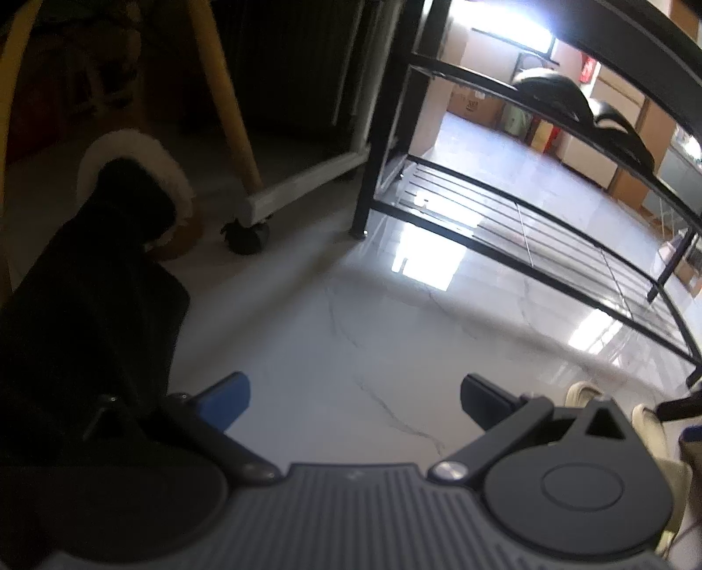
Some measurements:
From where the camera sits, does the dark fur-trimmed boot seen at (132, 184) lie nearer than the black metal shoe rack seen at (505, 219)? yes
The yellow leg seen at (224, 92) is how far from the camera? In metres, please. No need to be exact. 0.29 metres
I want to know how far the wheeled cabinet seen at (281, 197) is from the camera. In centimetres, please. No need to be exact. 34 centimetres
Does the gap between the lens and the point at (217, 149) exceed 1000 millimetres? no
